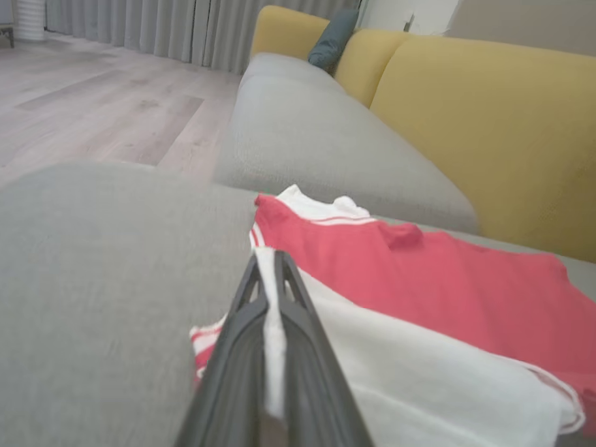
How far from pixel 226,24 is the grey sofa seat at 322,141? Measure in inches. Approximately 123.5 inches.
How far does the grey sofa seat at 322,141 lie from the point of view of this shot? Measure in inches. Approximately 28.0 inches.
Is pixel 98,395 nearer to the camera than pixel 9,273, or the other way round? Pixel 98,395.
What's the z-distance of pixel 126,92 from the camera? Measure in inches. Approximately 73.2 inches.
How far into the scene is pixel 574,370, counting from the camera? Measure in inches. Approximately 10.4 inches.
